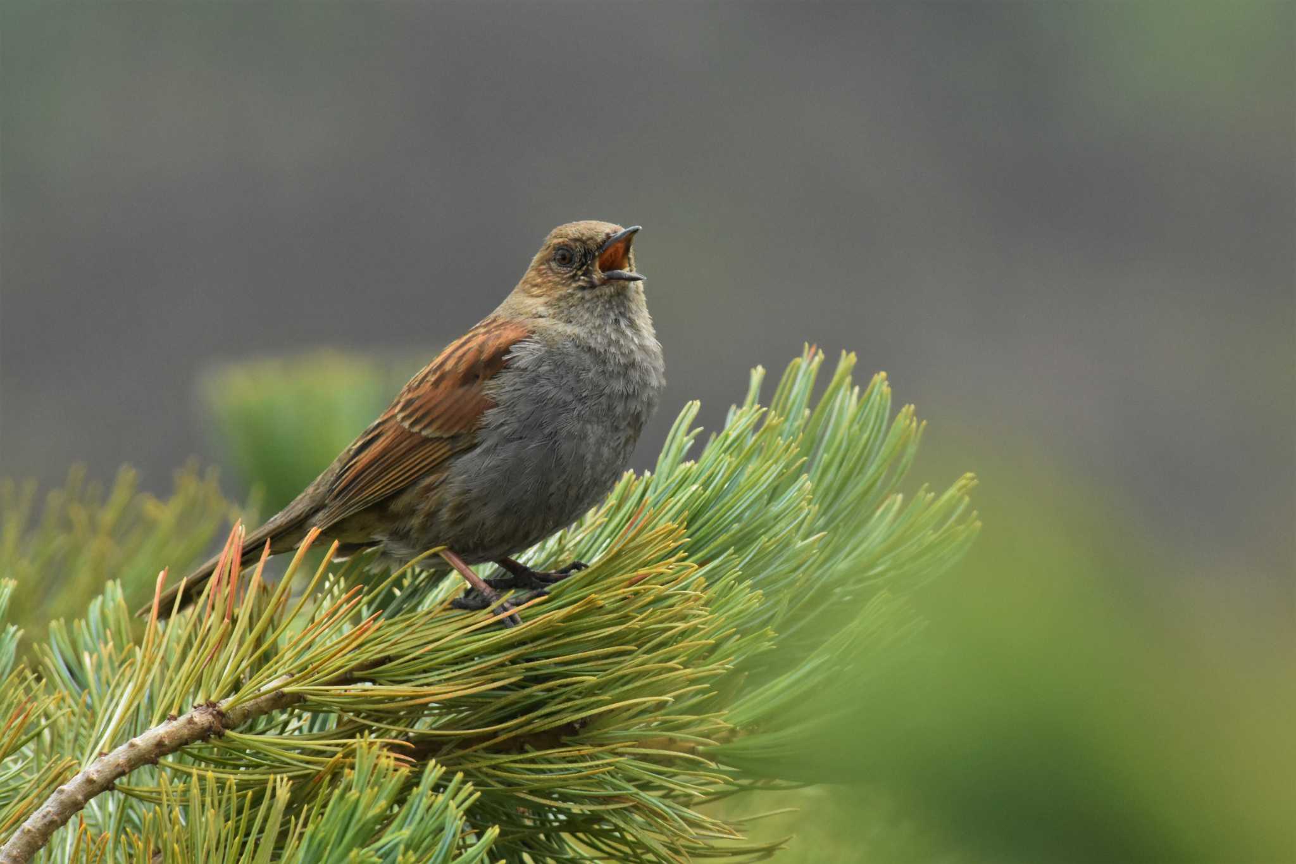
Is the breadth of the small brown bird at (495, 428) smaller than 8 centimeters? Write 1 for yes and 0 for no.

1

